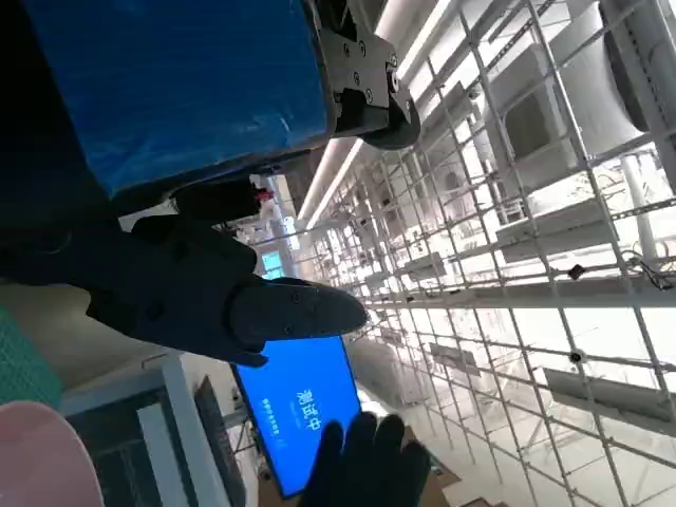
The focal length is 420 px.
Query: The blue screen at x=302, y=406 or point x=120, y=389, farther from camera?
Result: blue screen at x=302, y=406
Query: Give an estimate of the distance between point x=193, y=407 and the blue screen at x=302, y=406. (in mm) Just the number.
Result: 353
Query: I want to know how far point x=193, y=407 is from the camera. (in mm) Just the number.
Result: 1042
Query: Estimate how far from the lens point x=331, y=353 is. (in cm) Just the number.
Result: 130.7
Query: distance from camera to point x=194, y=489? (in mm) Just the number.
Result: 1018
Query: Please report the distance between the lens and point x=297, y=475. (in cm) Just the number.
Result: 125.6
